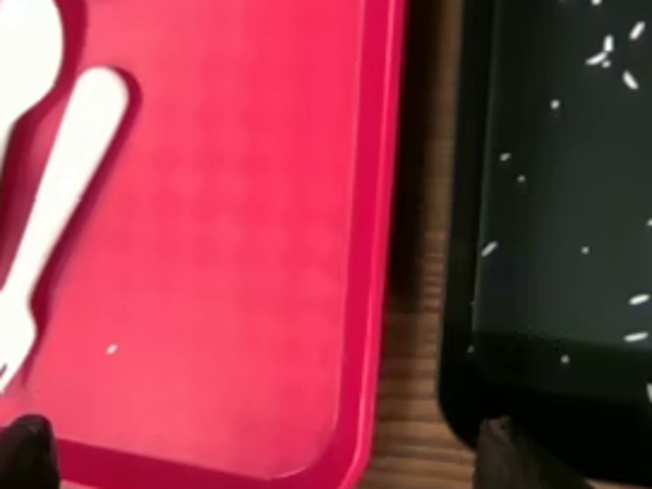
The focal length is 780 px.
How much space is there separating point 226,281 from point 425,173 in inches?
3.41

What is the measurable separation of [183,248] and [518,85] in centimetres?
13.7

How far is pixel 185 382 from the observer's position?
0.32 metres

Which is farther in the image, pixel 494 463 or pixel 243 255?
pixel 243 255

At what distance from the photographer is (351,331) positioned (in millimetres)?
290

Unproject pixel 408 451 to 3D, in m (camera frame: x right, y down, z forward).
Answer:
(0.030, 0.077, 0.305)

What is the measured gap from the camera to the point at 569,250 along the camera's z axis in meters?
0.27

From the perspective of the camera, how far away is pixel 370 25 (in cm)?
26.1

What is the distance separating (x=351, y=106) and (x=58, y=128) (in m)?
0.12

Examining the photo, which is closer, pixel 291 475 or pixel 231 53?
pixel 231 53

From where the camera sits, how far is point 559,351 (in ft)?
0.92

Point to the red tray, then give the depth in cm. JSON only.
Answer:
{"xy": [296, 219], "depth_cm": 28.7}

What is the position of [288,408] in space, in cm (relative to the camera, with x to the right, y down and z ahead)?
(-1.5, 6.3, 30.8)

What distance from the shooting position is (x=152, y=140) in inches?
11.47

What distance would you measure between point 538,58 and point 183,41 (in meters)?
0.12

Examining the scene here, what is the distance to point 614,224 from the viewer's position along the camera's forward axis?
26.5 centimetres

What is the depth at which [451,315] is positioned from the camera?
27.1 cm

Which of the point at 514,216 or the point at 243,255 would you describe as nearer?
the point at 514,216
